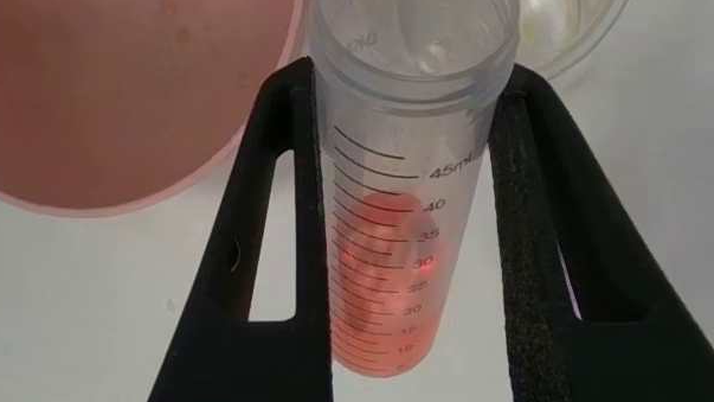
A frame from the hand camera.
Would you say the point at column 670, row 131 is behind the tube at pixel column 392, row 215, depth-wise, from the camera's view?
Yes.
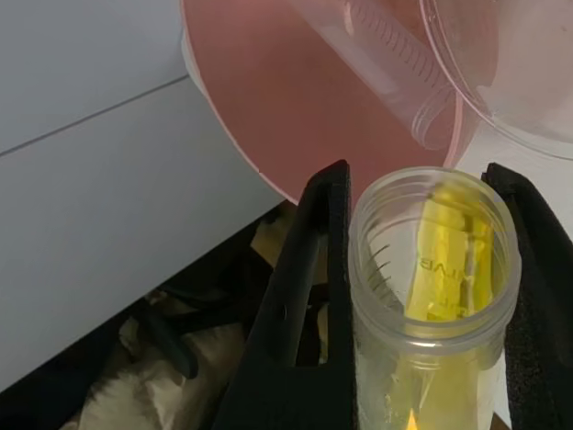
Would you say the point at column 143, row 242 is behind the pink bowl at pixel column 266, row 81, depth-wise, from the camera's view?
Yes.
